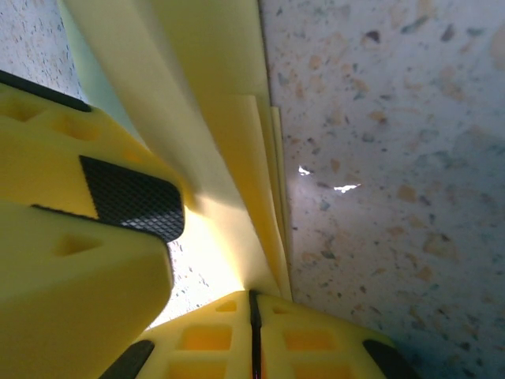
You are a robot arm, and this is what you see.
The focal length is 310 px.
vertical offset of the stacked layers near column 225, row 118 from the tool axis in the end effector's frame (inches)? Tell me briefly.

Go 2.2 inches up.

